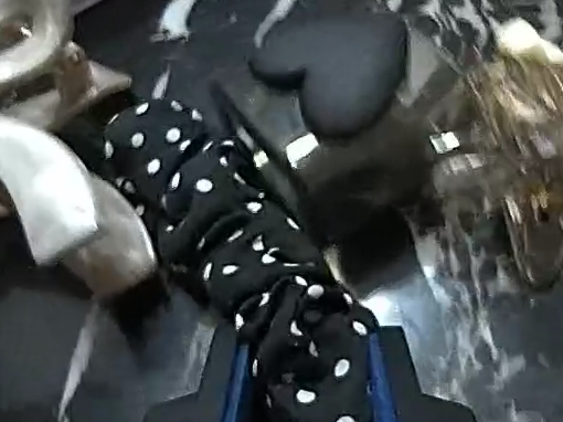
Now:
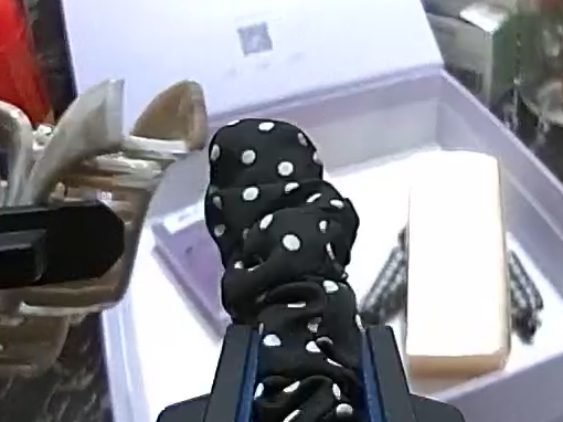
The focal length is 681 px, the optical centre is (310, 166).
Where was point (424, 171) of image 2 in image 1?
out of view
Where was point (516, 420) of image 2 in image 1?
out of view
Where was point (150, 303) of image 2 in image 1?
out of view
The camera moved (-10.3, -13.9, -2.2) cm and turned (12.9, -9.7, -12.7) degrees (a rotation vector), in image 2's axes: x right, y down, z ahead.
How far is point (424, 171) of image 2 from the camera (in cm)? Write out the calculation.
In image 1: out of view, so can't triangulate
Depth by eye ≈ 32.2 cm
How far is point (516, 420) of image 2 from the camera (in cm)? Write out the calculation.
In image 1: out of view, so can't triangulate
Depth by eye ≈ 25.3 cm
